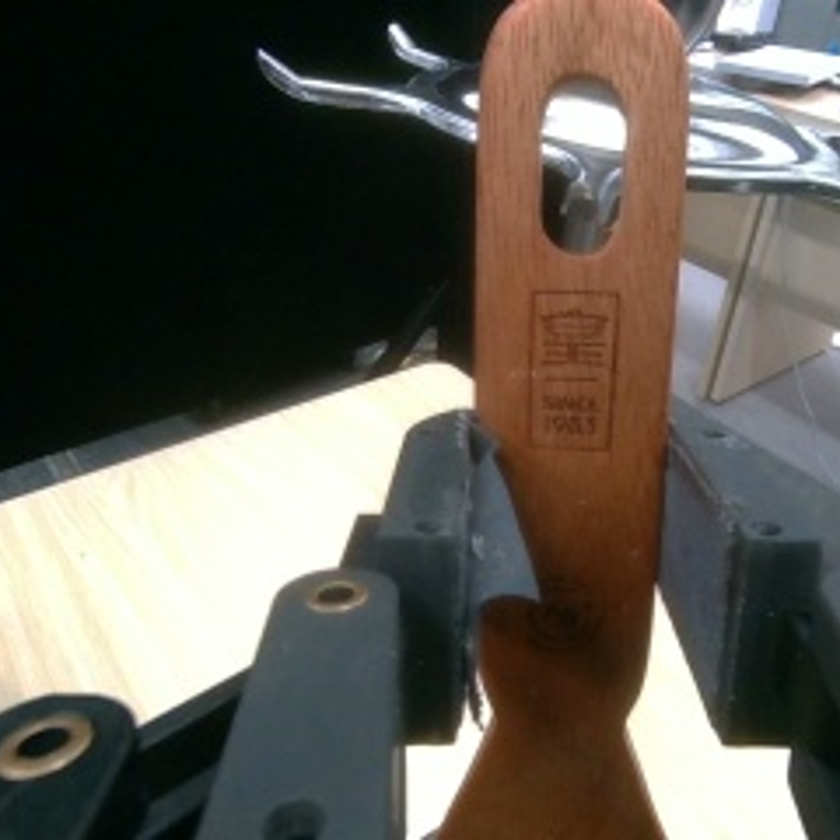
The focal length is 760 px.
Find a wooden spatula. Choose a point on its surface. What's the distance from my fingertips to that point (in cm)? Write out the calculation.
Where the fingertips would meet: at (552, 463), depth ~ 11.2 cm
Wooden spatula: at (572, 351), depth ~ 9.2 cm
Ahead = object depth - fingertip depth = 9.2 - 11.2 = -2.0 cm
Right of the fingertips ~ 0.1 cm
Down from the fingertips ~ -1.5 cm
Total distance = sqrt(ahead**2 + right**2 + down**2) = sqrt((-2.0)**2 + 0.1**2 + (-1.5)**2) = 2.5 cm
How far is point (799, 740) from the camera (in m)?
0.07
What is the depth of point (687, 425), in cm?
9.8
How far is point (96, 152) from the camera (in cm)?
89.7
